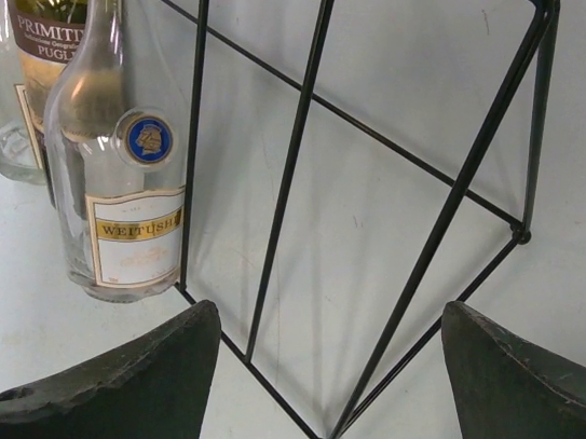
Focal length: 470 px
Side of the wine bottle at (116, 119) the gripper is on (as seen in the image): right
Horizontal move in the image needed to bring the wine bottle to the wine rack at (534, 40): right.
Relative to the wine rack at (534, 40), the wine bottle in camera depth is farther.
